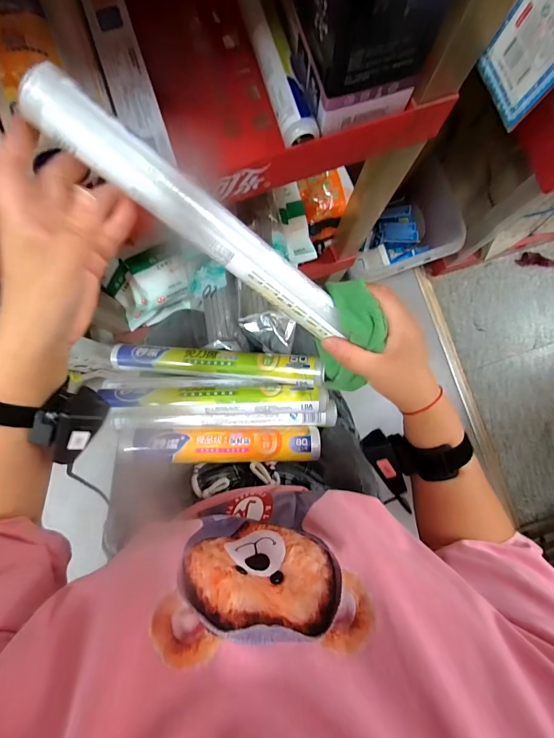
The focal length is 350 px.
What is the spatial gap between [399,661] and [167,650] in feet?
0.408

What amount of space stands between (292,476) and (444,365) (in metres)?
0.691

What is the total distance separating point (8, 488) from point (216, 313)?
32.1 centimetres

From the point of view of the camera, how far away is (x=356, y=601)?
214mm

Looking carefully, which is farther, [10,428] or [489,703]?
[10,428]

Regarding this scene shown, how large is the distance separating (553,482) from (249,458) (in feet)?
3.122

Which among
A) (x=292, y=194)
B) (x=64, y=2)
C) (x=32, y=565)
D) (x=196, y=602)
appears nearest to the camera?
(x=196, y=602)

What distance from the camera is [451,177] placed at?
0.902 m

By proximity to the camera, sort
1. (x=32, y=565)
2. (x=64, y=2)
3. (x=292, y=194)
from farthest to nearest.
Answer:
(x=292, y=194)
(x=64, y=2)
(x=32, y=565)

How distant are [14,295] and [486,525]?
44.5 cm

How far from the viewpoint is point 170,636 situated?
0.658 ft

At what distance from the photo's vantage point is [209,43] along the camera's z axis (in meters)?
0.398

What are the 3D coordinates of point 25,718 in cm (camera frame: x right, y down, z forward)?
(-11.4, 15.9, 16.0)

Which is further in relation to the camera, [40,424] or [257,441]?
[257,441]

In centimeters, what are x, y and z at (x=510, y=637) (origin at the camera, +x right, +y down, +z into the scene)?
(14.0, 16.1, 21.2)

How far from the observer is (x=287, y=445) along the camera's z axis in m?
0.452

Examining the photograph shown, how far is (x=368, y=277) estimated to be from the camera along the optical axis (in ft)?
3.501

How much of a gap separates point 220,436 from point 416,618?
29.5cm

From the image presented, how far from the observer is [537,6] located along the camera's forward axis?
27.0cm

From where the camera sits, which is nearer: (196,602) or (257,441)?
(196,602)

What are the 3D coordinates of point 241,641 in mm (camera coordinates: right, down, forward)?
(-19, 150, 195)

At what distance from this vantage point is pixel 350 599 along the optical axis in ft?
0.710

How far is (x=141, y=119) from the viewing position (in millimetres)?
343
